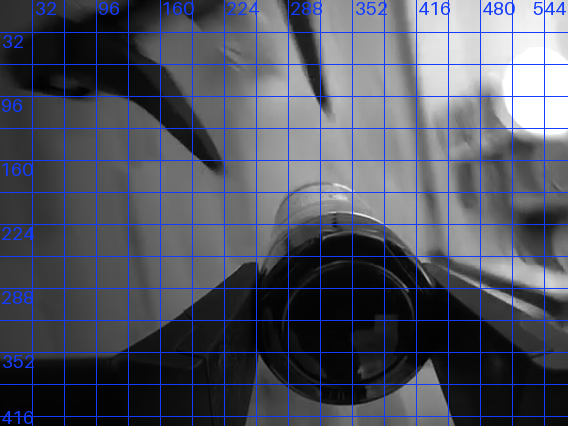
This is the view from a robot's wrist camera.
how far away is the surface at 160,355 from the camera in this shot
roughly 0.060 m
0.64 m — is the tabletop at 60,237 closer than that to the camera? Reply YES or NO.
YES
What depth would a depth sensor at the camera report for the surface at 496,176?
roughly 0.261 m
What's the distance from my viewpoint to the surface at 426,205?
roughly 0.363 m
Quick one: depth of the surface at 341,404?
roughly 0.093 m
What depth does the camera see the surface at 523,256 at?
roughly 0.288 m
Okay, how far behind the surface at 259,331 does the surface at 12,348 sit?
roughly 0.277 m
